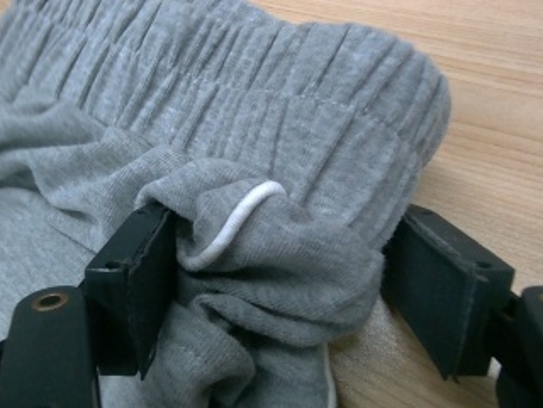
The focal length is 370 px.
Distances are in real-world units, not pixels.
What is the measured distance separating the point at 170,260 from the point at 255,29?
0.215 ft

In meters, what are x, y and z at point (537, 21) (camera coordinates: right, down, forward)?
(0.092, -0.064, 0.133)

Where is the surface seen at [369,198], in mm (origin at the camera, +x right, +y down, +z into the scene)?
(21, -1, 80)

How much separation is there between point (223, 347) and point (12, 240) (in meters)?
0.073

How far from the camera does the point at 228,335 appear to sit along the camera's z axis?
79 millimetres

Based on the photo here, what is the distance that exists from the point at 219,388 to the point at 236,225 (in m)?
0.037

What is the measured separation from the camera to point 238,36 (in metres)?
0.101

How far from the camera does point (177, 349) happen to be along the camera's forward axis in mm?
77

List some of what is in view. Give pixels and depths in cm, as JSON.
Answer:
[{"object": "ribbed elastic waistband", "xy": [229, 77], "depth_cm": 9.9}]

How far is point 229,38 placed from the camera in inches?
3.99

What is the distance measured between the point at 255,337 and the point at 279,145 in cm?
4.5

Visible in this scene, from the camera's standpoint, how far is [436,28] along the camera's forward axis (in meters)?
0.141

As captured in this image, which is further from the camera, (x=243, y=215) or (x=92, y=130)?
(x=92, y=130)

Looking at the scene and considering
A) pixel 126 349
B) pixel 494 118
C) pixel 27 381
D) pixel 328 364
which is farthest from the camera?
pixel 494 118

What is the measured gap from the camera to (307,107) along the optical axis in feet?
0.287

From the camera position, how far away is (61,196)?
101 millimetres

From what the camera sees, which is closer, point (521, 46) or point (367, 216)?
point (367, 216)

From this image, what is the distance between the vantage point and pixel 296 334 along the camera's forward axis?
7.9 centimetres
